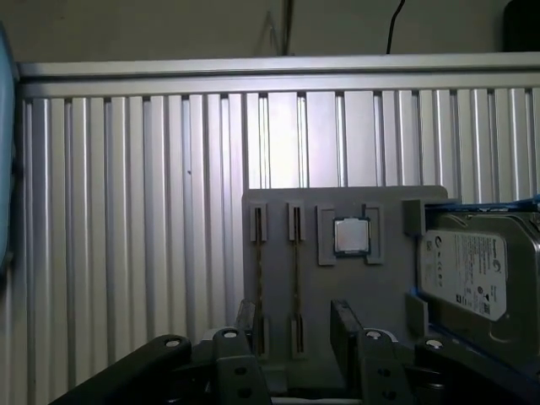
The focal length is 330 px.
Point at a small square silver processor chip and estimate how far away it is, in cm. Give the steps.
Position in the image: (351, 231)
Edges: (351, 218), (351, 255)
Apparent span = 255 - 218 = 37 px
Real span: about 3.6 cm
Depth = focal length * real span / apparent span = 330 * 3.6 / 37 = 32.1 cm
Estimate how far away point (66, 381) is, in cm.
33.1
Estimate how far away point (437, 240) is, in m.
0.29
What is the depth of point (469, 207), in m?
0.25
